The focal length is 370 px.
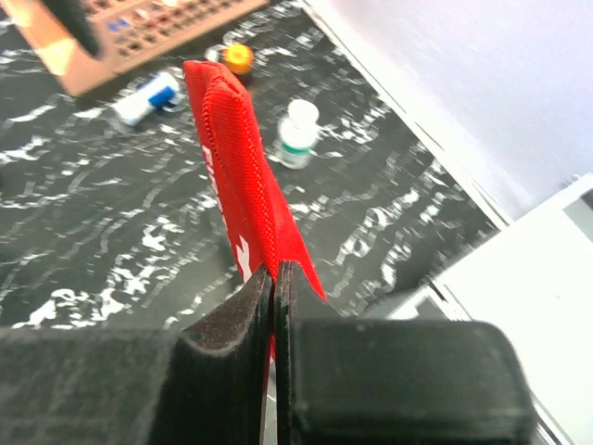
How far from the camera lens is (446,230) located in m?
0.498

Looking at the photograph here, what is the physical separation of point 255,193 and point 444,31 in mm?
436

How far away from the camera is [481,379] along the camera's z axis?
0.031 meters

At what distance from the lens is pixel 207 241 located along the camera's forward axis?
1.458 feet

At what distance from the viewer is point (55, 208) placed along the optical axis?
42.7 cm

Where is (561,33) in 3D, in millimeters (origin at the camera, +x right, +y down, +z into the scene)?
(260, -189, 355)

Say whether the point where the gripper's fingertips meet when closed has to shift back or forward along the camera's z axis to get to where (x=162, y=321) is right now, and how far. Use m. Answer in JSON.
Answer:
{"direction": "forward", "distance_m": 0.262}

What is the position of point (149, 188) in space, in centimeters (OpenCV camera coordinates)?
(-18.3, -4.6, 45.1)

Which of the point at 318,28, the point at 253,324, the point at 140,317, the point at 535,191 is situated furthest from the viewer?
the point at 318,28

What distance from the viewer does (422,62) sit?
0.493 meters

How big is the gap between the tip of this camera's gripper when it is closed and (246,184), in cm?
3.8

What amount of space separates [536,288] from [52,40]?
2.137 ft

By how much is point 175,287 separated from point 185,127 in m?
0.211

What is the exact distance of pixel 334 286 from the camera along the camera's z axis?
1.487ft

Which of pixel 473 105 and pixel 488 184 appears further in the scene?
pixel 488 184

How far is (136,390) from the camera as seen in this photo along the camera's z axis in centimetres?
3.0

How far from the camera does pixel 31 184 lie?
431 mm

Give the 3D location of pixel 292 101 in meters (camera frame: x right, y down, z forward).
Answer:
(-0.007, -0.177, 0.519)

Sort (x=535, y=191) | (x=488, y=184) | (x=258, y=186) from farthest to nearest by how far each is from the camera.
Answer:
(x=488, y=184) → (x=535, y=191) → (x=258, y=186)

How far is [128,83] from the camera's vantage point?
1.598 ft

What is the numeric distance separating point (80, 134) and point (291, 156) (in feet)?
0.882

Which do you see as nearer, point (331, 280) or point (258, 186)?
point (258, 186)

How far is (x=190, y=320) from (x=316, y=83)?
1.212ft

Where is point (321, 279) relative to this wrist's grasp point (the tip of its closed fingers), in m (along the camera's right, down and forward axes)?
(0.038, 0.050, 0.304)

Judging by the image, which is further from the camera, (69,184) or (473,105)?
(473,105)

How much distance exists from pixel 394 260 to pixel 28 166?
1.537 feet

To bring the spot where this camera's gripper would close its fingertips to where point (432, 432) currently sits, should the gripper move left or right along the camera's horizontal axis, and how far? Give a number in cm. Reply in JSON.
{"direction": "right", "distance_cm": 1.9}
